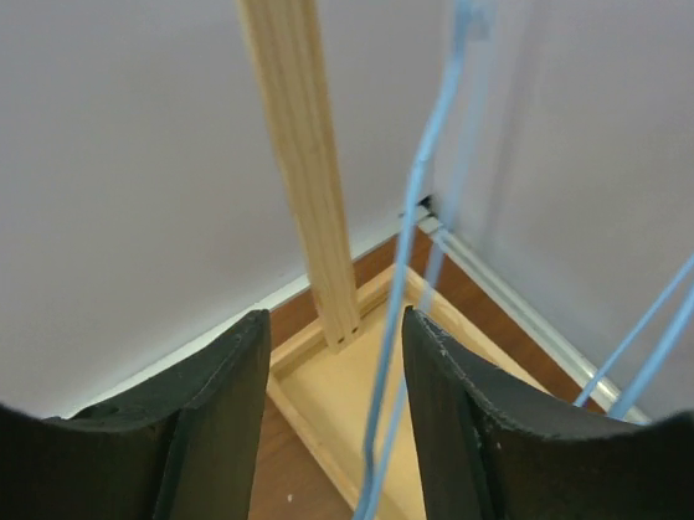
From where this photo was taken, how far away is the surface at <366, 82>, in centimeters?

I'd say 56.9 cm.

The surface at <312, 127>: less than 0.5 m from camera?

yes

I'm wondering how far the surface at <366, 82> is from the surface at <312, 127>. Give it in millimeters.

Straight line: 237 mm.

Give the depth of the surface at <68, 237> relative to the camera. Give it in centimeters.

The camera is 48.0 cm from the surface at <68, 237>.

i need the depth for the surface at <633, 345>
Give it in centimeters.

56.2 cm or so.

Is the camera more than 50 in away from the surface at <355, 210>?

no

